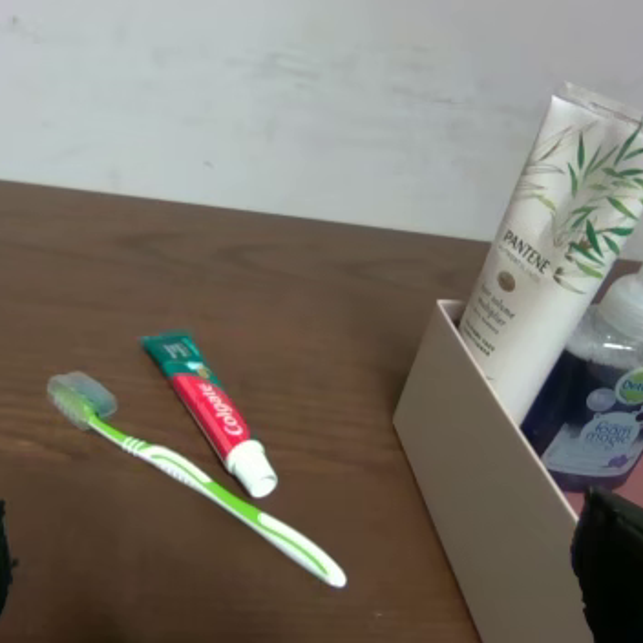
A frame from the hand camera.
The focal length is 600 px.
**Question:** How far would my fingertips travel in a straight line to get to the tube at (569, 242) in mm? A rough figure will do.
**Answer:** ~207 mm

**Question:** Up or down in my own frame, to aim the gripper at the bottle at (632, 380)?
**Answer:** down

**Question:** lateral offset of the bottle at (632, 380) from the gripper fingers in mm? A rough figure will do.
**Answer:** 181 mm to the right

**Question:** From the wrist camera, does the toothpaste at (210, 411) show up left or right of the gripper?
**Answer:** left

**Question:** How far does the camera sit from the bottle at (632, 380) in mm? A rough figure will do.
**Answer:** ~302 mm

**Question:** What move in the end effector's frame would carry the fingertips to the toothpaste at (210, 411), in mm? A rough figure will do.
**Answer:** 38 mm to the left, 120 mm down and 200 mm forward

